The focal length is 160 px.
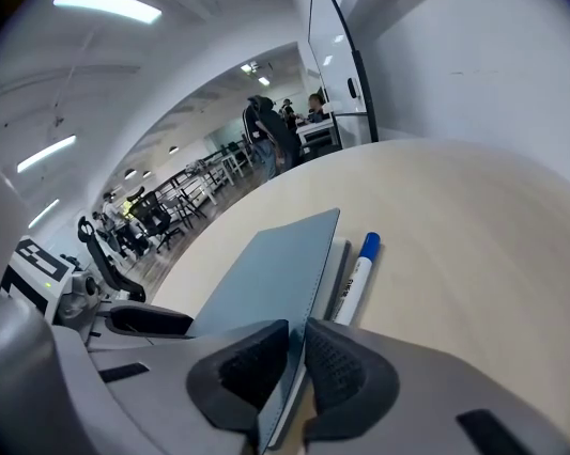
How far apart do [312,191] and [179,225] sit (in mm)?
3890

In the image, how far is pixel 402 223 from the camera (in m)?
0.174

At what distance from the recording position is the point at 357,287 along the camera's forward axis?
12.9 centimetres

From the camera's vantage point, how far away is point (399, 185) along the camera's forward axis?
242 millimetres

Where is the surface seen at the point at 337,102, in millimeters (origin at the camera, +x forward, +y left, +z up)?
(1222, -447, 1134)

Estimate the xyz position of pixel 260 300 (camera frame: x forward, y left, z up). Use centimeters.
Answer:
(13.5, 2.2, -6.5)

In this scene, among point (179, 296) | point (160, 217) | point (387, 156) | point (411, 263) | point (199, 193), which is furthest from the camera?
point (199, 193)

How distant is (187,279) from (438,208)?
412 mm

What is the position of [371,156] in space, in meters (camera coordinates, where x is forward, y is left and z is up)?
(0.396, -0.235, 0.200)

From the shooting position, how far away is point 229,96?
3.844 meters

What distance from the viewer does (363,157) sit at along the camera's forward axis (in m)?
0.413

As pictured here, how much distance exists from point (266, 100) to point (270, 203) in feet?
4.843

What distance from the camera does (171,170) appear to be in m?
4.494

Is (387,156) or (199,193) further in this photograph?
(199,193)

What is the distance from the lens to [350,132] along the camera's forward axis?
2158 mm

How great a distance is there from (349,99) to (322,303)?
1247 millimetres

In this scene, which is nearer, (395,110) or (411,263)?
(411,263)

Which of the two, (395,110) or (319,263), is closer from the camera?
(319,263)

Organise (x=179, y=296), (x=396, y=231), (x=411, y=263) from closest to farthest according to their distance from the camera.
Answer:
(x=411, y=263) → (x=396, y=231) → (x=179, y=296)

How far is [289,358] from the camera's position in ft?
0.309

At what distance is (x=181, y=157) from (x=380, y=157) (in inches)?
223.72

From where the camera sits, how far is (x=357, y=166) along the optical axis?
1.220ft

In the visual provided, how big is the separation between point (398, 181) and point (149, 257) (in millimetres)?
4275
